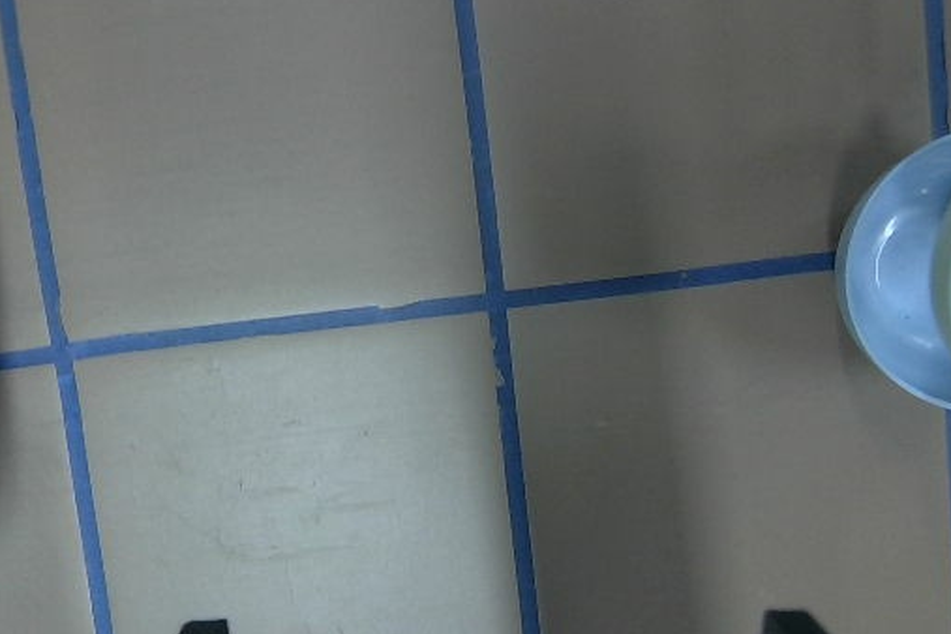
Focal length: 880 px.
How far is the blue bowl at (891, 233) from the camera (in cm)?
44.5
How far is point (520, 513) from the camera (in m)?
0.492
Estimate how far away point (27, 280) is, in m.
0.477
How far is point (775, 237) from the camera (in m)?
0.464
